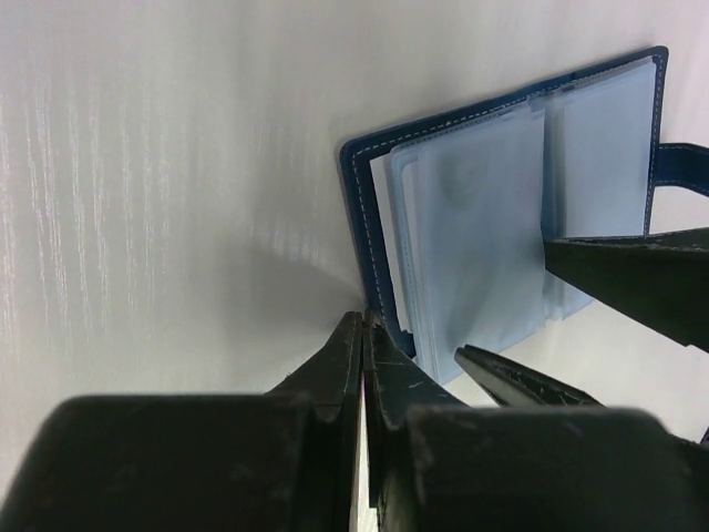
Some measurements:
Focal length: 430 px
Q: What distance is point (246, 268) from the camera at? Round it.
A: About 13 cm.
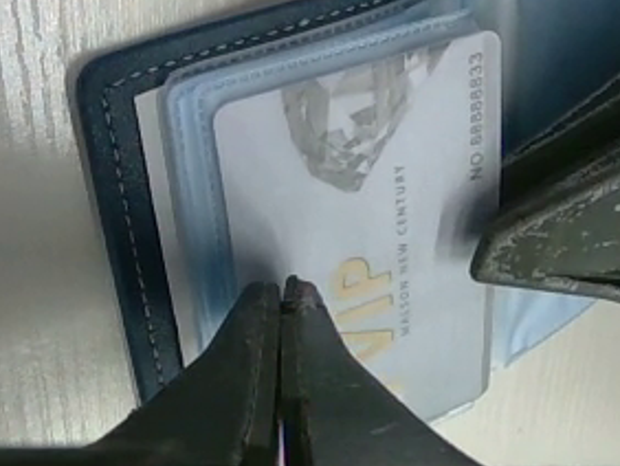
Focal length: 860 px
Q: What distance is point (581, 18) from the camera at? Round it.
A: About 18 cm.
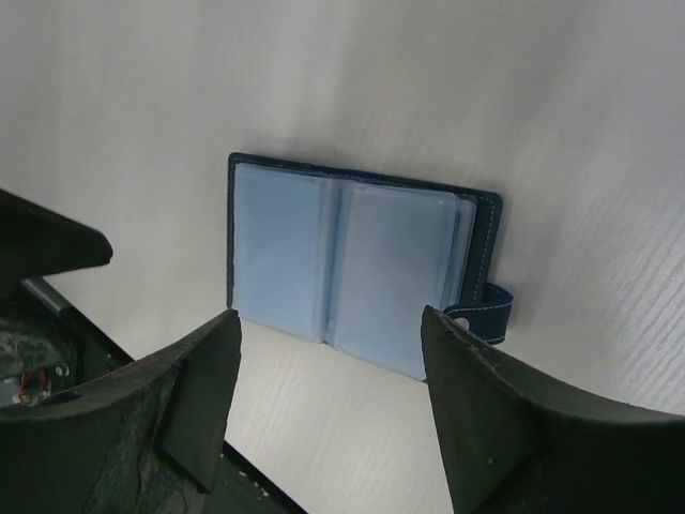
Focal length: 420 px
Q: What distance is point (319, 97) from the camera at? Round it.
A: About 22 cm.
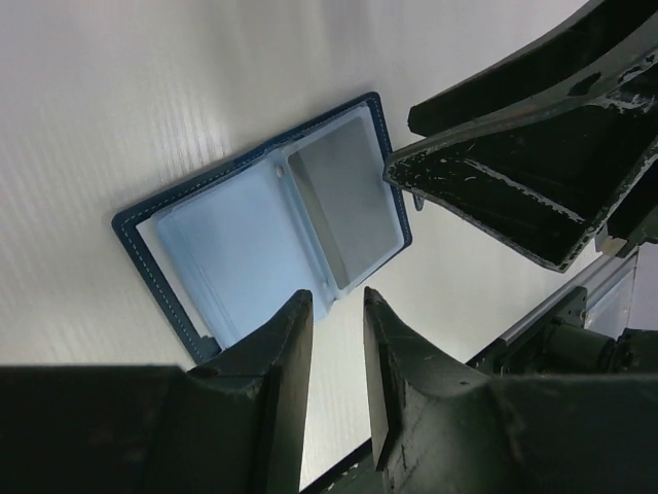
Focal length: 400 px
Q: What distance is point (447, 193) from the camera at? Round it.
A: About 17 cm.
